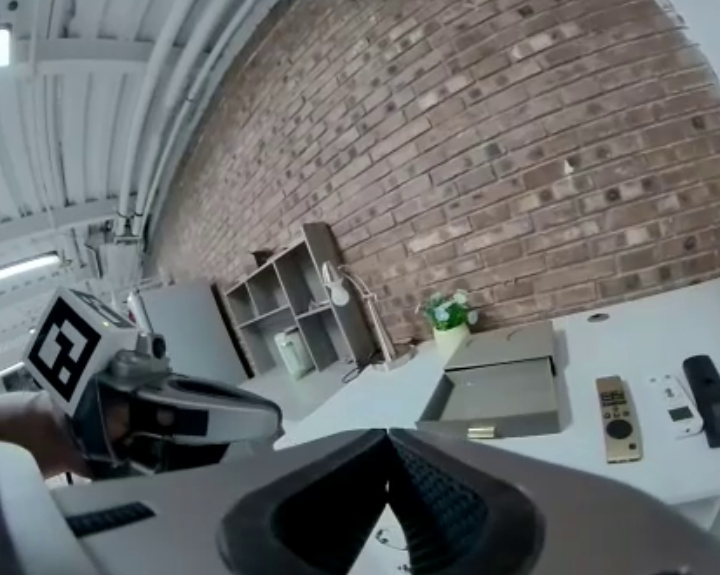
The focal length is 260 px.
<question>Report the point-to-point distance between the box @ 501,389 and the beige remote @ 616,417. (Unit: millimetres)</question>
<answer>227 mm</answer>
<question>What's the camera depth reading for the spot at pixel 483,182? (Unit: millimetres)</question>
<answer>697 mm</answer>
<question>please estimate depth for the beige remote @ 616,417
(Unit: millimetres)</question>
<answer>236 mm</answer>
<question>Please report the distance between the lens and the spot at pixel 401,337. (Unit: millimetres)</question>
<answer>1019 mm</answer>
